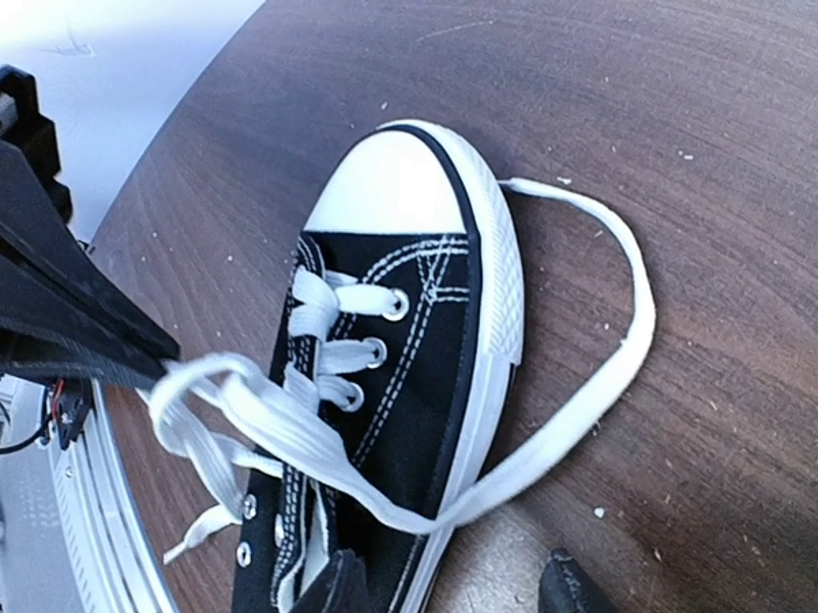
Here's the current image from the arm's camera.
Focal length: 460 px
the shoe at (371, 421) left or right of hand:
left
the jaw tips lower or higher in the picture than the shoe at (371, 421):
lower
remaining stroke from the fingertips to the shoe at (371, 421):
5 cm
